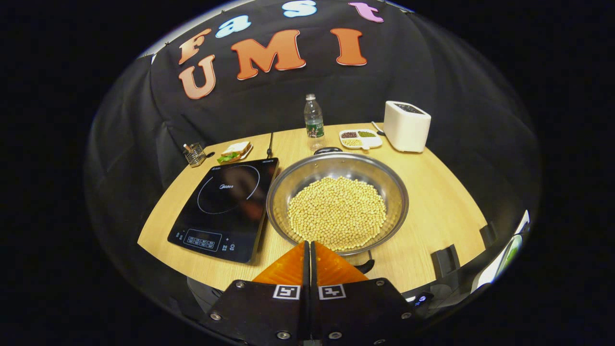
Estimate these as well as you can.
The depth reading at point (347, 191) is 0.326 m.
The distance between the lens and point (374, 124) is 0.674 m.
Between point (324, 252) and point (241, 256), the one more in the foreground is point (324, 252).
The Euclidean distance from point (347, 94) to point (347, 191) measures 0.645 m.
